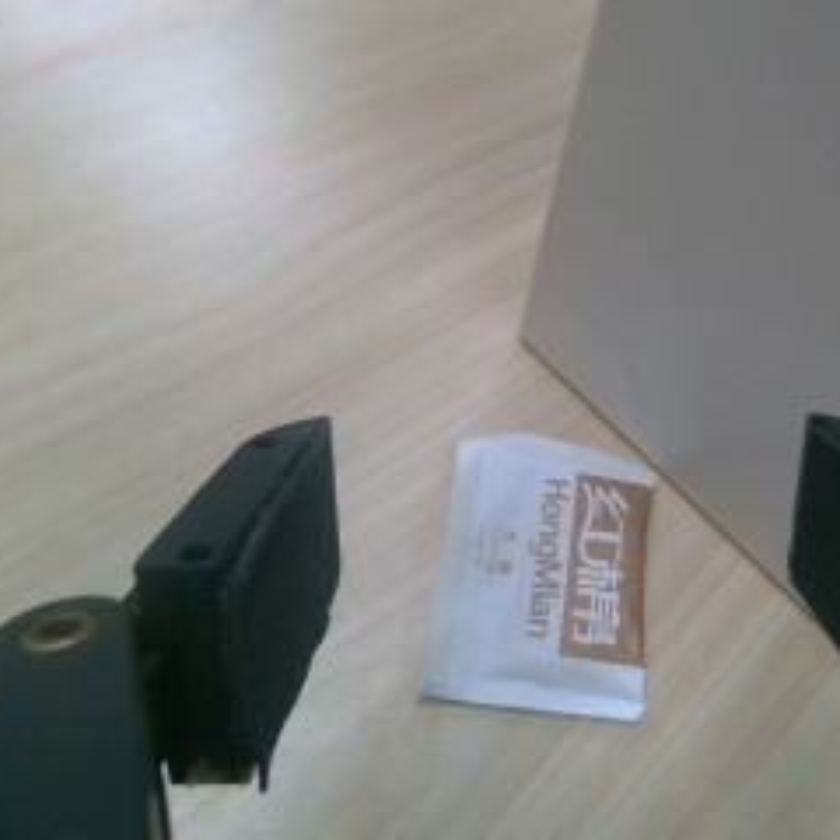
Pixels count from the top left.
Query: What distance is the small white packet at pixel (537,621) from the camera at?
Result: The camera is 0.169 m from the small white packet at pixel (537,621).
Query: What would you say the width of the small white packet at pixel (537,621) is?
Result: Around 0.046 m, I'd say.
